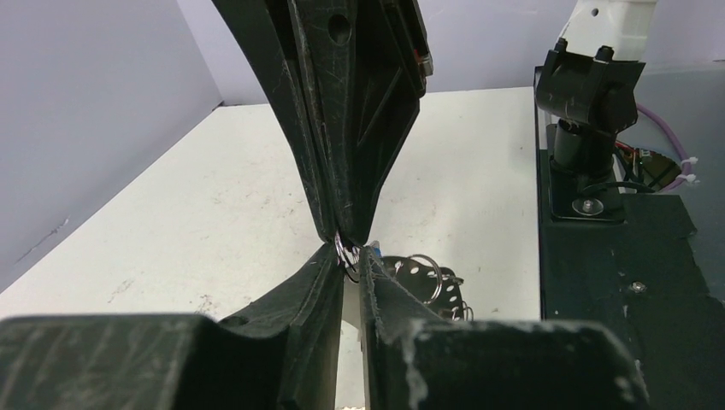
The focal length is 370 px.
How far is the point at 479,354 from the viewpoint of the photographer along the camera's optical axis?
0.101 feet

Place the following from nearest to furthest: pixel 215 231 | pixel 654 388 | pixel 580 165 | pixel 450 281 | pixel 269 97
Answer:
pixel 269 97 → pixel 654 388 → pixel 450 281 → pixel 580 165 → pixel 215 231

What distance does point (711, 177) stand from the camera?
0.41 meters

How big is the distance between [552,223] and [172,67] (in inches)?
32.15

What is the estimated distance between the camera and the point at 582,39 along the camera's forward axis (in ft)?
1.16

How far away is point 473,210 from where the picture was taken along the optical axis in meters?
0.45

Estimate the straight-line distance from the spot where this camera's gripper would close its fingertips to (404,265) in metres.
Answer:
0.27

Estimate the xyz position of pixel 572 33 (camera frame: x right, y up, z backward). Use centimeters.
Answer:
(20.9, 17.3, -36.1)

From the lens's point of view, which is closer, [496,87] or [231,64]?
[496,87]

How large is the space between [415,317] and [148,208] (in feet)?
2.13

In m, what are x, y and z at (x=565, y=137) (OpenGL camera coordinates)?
(0.237, 0.084, -0.424)

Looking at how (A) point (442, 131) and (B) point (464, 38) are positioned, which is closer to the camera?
(A) point (442, 131)

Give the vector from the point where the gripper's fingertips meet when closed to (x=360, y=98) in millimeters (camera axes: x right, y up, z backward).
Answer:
(5, 60, 7)

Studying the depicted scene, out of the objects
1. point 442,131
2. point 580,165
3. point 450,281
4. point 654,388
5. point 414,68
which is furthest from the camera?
point 442,131

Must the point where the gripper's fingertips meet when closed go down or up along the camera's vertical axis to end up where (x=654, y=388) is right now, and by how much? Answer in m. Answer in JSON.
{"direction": "down", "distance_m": 0.115}

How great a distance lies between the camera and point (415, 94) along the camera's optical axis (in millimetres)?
174

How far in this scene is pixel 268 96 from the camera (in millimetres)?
145

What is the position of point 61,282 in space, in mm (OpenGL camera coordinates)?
(-420, -102, -515)

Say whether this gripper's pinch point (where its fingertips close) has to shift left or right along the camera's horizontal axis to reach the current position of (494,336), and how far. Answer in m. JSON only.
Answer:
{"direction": "right", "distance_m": 0.017}

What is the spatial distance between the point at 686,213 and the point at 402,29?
398 mm

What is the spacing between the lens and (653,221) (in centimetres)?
37.8

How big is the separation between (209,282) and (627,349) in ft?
1.42

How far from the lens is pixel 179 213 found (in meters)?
0.58

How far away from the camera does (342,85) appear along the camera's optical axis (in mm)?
133

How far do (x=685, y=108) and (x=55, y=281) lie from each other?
918mm

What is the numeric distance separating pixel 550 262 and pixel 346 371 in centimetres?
22.6

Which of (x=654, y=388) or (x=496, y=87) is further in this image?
(x=496, y=87)
